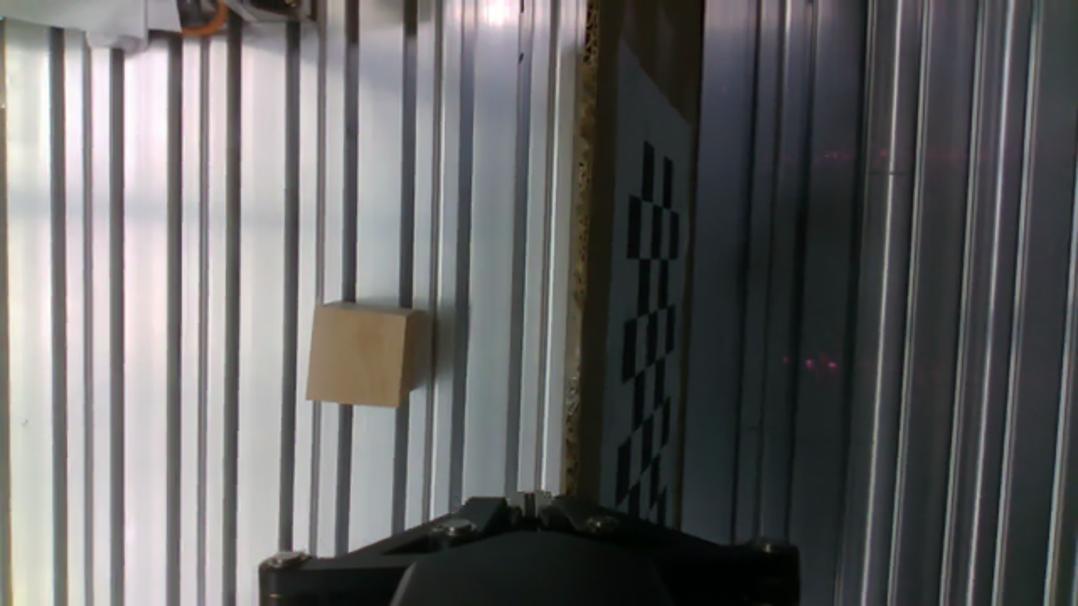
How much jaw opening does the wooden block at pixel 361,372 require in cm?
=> around 6.4 cm
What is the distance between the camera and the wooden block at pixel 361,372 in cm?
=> around 48.2 cm
